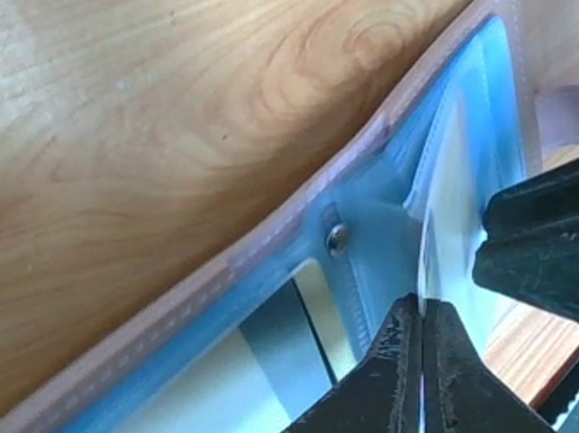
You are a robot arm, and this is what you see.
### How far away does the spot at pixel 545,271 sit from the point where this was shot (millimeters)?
159 millimeters

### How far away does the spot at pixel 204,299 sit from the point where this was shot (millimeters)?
138 millimeters

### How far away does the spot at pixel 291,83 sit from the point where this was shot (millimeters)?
140 millimeters

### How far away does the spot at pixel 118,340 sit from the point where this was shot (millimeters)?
129 millimeters

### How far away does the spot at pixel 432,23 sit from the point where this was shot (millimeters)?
161 millimeters

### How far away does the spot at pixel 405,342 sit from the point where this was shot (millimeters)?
114 millimeters

